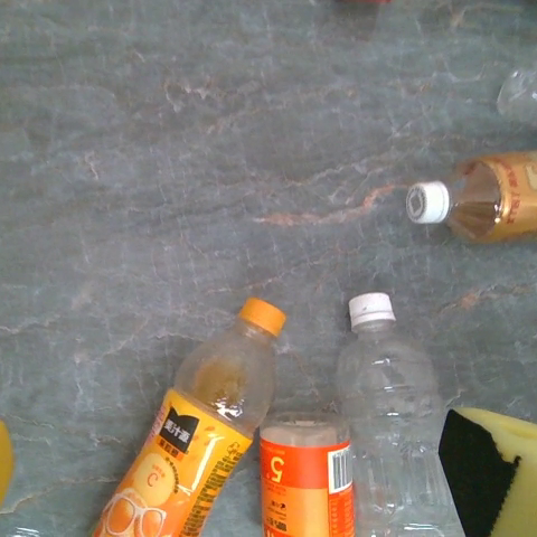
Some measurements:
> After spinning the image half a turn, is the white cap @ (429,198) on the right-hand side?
No
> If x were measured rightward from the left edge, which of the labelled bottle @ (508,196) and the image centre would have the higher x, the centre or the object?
The object
